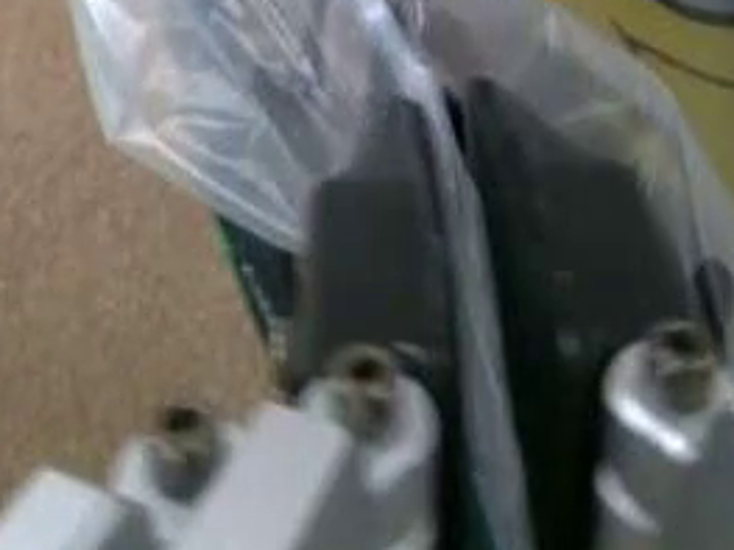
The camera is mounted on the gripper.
The photo places the spot at (46, 73) at a depth of 52.7 centimetres.
In the comparison between the spot at (54, 85) and the spot at (104, 414), the closer to the camera is the spot at (104, 414).
The camera's distance to the spot at (34, 160) comes out to 50.4 centimetres.
The camera sees the spot at (29, 96) at a depth of 52.0 centimetres.
Measured from the camera, the spot at (126, 386) is 45.5 centimetres away.
